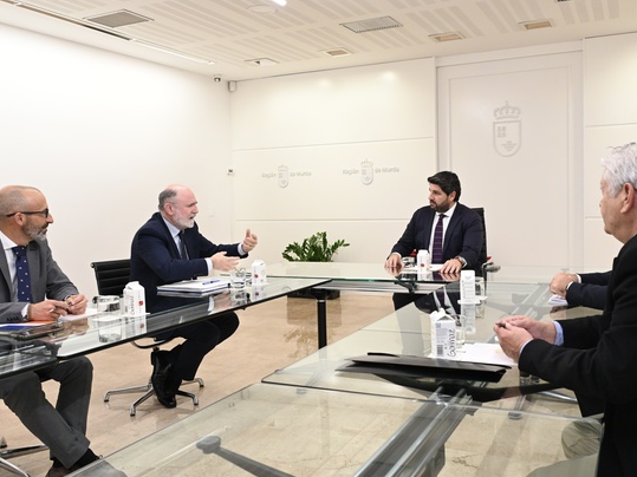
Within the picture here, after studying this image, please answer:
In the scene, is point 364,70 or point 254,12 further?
point 364,70

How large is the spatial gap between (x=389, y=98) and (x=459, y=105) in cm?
94

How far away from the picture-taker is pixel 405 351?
198 centimetres

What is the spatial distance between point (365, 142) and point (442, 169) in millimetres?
1128

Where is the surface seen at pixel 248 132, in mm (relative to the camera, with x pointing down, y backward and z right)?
(-1593, -9391, -1042)

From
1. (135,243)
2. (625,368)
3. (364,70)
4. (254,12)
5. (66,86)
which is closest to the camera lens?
(625,368)

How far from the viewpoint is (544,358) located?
4.66ft

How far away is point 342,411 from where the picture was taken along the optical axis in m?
1.52

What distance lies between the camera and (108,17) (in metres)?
6.06

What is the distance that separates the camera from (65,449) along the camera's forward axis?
2.55m

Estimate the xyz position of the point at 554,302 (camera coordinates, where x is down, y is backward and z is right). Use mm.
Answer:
(290, -2728, 1062)

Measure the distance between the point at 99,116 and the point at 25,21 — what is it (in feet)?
4.45

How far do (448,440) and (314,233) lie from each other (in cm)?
760

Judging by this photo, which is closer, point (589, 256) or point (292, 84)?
point (589, 256)

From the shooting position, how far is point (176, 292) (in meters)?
3.50

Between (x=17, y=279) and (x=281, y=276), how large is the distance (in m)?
1.54

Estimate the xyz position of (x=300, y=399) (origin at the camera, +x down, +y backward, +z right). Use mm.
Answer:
(423, -1638, -45)

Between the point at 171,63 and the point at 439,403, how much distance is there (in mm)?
7583

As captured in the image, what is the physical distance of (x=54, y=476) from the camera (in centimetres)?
272

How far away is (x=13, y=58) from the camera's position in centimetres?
649

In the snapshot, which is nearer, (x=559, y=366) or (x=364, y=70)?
(x=559, y=366)

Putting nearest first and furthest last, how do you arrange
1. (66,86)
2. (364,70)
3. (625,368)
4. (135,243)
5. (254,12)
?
(625,368) → (135,243) → (254,12) → (66,86) → (364,70)

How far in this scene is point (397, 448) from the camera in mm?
1332
